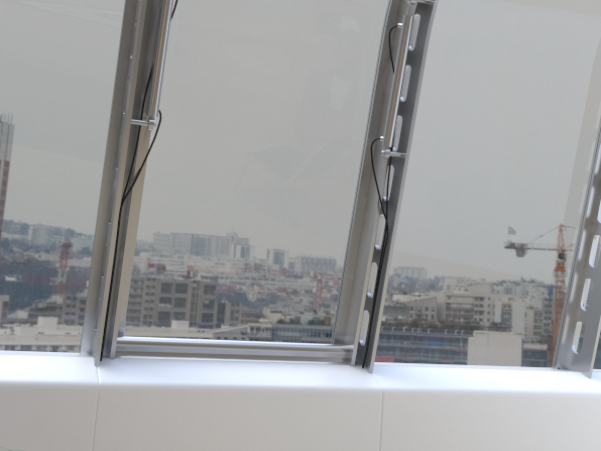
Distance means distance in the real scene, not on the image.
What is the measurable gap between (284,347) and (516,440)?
4.88ft

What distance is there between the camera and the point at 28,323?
16.4 feet

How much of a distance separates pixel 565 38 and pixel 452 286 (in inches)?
67.6

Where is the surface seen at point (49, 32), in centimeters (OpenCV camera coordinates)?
(-129, -100, 468)

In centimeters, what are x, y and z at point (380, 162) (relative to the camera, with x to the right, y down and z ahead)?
(46, -36, 515)

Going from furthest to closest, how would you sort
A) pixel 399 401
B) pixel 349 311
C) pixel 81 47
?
pixel 349 311 > pixel 399 401 > pixel 81 47

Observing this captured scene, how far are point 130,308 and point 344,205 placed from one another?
135 cm

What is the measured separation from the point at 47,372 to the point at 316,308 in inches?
62.2

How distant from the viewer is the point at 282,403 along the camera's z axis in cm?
490

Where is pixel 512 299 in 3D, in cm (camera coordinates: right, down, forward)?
(139, 48, 580)

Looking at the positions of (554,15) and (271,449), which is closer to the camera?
(271,449)

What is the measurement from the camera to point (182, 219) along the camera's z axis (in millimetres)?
5094

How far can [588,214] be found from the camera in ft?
19.0

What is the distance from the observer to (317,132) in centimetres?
519

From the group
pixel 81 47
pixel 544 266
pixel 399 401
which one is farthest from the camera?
pixel 544 266

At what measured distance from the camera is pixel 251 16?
4.93 meters

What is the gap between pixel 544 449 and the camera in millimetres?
5367

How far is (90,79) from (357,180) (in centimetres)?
162

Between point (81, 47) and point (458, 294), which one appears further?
point (458, 294)

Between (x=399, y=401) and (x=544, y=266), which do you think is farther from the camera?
(x=544, y=266)

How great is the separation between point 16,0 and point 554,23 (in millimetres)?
3105

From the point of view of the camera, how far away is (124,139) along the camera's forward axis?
4.59 meters

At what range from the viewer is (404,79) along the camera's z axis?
16.9 ft
